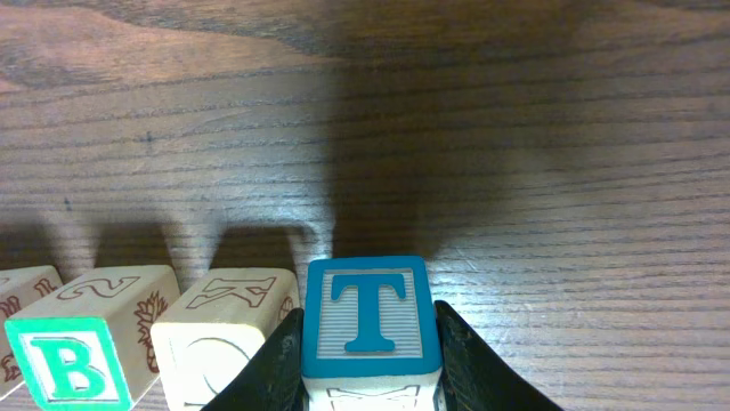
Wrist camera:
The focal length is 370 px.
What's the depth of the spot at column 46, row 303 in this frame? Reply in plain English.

Depth: 10.2 centimetres.

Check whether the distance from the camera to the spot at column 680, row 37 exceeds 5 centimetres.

Yes.

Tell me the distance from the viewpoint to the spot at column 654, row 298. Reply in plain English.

Looks like 10.7 centimetres.

